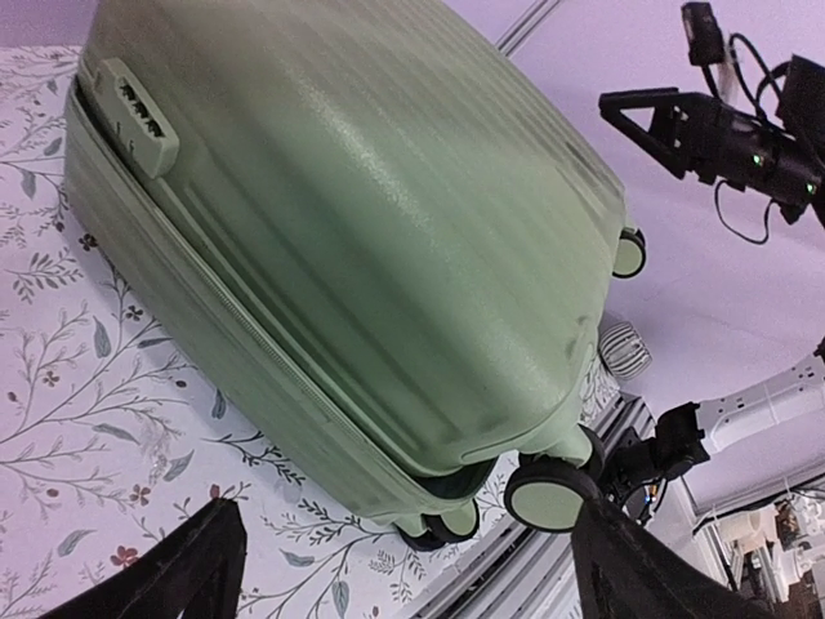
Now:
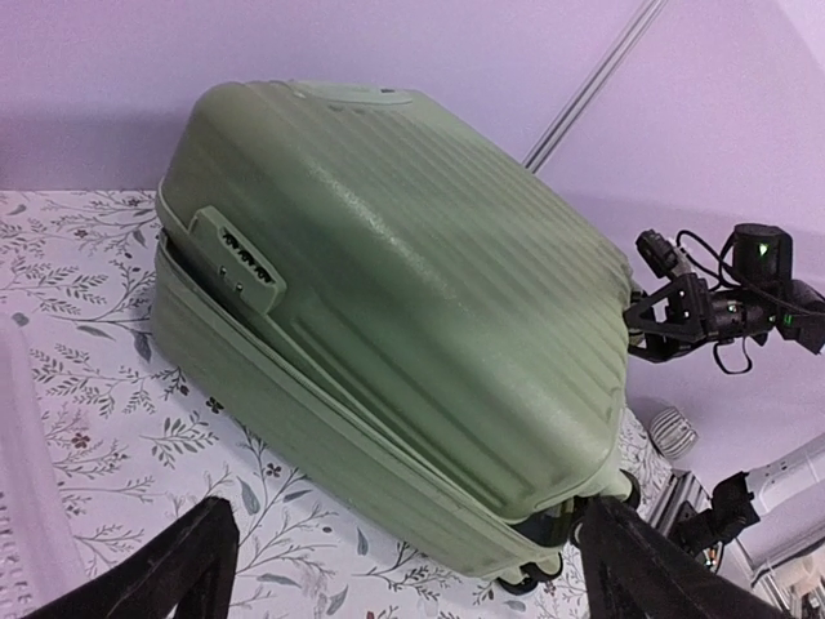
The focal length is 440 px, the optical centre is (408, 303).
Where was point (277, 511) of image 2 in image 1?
[129, 356]
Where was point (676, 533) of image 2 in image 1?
[614, 459]
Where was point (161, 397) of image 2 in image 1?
[35, 233]
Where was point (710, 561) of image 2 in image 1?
[650, 497]
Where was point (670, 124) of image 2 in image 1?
[655, 23]
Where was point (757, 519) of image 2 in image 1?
[706, 457]
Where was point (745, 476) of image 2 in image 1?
[696, 408]
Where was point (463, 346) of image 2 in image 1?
[283, 127]
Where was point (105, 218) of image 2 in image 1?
[23, 70]
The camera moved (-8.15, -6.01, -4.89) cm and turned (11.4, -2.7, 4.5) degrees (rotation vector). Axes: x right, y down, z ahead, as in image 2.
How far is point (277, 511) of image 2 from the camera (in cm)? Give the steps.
Match in image 1: (129, 356)
Lens distortion: too large to triangulate
Depth by eye ≈ 32.6 cm
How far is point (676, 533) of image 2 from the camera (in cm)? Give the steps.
Match in image 1: (614, 459)
Lens distortion: too large to triangulate
Depth by eye ≈ 56.2 cm
